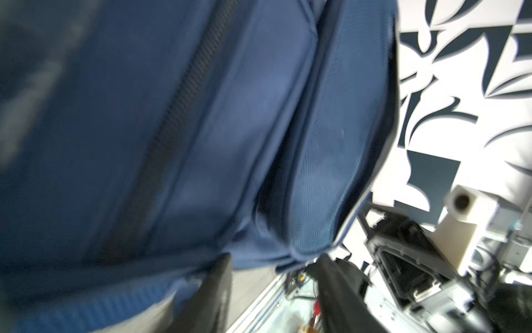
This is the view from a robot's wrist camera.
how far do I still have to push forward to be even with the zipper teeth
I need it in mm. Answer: 14 mm
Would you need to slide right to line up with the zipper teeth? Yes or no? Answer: no
